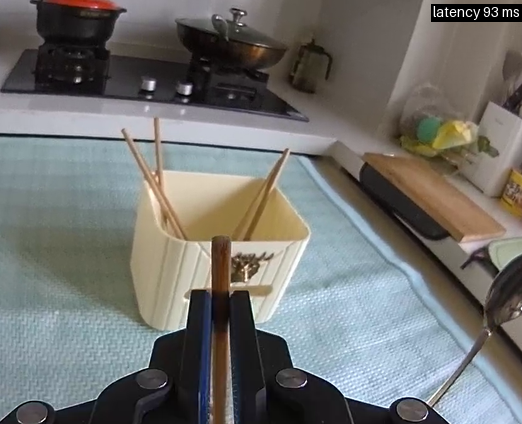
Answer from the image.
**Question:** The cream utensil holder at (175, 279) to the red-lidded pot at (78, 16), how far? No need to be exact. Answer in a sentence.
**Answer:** Taking depth into account, the cream utensil holder at (175, 279) and the red-lidded pot at (78, 16) are 72 cm apart.

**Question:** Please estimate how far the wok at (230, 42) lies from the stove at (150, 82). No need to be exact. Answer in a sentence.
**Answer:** The wok at (230, 42) and the stove at (150, 82) sit about 22 cm from each other.

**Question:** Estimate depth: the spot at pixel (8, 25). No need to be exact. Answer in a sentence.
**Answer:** The depth of the spot at pixel (8, 25) is 91 cm.

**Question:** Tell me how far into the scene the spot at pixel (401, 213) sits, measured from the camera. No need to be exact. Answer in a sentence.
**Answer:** Relative to the camera, the spot at pixel (401, 213) sits at a depth of 76 cm.

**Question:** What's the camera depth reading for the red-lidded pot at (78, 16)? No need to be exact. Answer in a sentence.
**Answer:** The distance from the camera to the red-lidded pot at (78, 16) comes out to 74 cm.

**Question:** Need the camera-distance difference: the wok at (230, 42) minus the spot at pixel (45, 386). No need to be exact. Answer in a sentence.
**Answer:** Relative to the spot at pixel (45, 386), the wok at (230, 42) is further back by 59 cm.

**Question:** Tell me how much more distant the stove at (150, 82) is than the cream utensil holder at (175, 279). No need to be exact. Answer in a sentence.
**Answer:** Relative to the cream utensil holder at (175, 279), the stove at (150, 82) is further back by 46 cm.

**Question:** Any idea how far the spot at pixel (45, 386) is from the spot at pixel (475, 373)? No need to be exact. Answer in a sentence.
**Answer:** The straight-line distance between the spot at pixel (45, 386) and the spot at pixel (475, 373) is 54 cm.

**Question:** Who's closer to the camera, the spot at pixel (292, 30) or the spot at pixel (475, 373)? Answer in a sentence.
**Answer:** Weighing the spot at pixel (292, 30) against the spot at pixel (475, 373) for camera distance, the nearer is the spot at pixel (475, 373).

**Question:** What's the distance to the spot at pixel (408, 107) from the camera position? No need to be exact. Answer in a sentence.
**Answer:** The image puts the spot at pixel (408, 107) at a depth of 106 cm.

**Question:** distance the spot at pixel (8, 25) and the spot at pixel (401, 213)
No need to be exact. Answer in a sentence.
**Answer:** distance from the spot at pixel (8, 25) to the spot at pixel (401, 213) is roughly 121 cm

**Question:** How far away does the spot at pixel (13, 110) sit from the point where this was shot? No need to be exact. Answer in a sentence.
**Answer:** The range from the camera to the spot at pixel (13, 110) is 59 cm.

